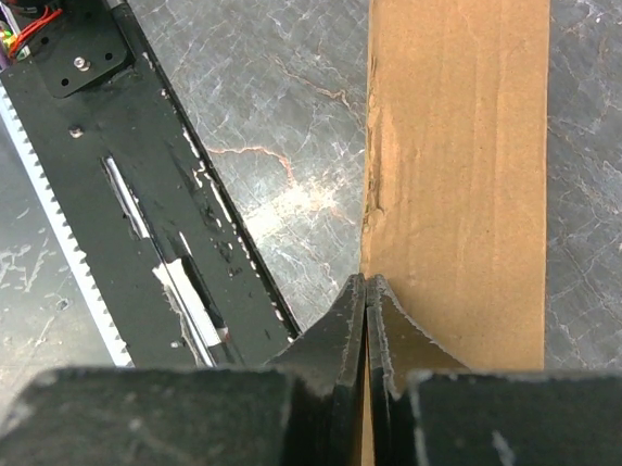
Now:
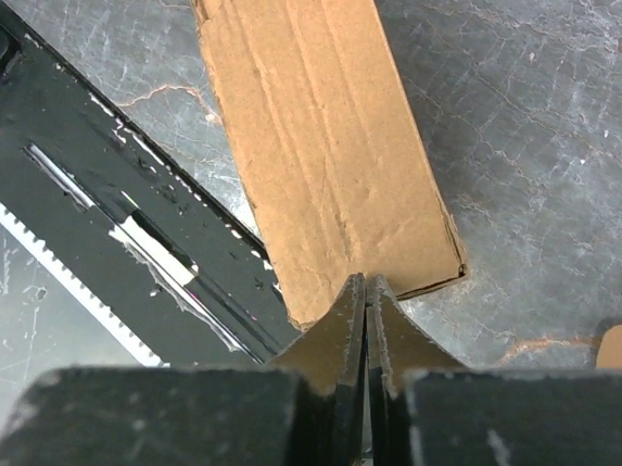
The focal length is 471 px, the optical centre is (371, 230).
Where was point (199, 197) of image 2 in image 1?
[254, 265]
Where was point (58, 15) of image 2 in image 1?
[181, 46]
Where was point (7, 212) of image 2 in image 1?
[59, 212]
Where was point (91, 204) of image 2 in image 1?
[145, 235]
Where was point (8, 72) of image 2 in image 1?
[113, 81]
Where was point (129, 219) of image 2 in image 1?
[177, 263]
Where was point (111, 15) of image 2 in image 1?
[231, 64]
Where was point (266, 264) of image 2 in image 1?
hidden
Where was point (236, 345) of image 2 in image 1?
hidden
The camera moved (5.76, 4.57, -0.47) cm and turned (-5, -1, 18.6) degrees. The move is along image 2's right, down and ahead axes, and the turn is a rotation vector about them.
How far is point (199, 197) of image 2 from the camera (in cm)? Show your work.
Same point in image 1: (254, 265)
Lens distortion: small
Corrected for the turn = (254, 265) rotated by (5, 1, -18.6) degrees = (274, 258)
Disparity in x = 274 − 199 = 75 px
Pixels from centre = 274 − 371 = -97 px
Depth = (focal length × move right − pixels from centre × move ahead) / disparity = (471 × 5.76 − (-97) × (-0.47)) / 75 = (2712.96 − 45.59) / 75 = 2667.37 / 75 = 35.6 cm
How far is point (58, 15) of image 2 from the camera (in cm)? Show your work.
Same point in image 1: (181, 46)
Lens distortion: small
Corrected for the turn = (181, 46) rotated by (5, 1, -18.6) degrees = (128, 71)
Disparity in x = 128 − 58 = 70 px
Pixels from centre = 128 − 371 = -243 px
Depth = (focal length × move right − pixels from centre × move ahead) / disparity = (471 × 5.76 − (-243) × (-0.47)) / 70 = (2712.96 − 114.21) / 70 = 2598.75 / 70 = 37.1 cm
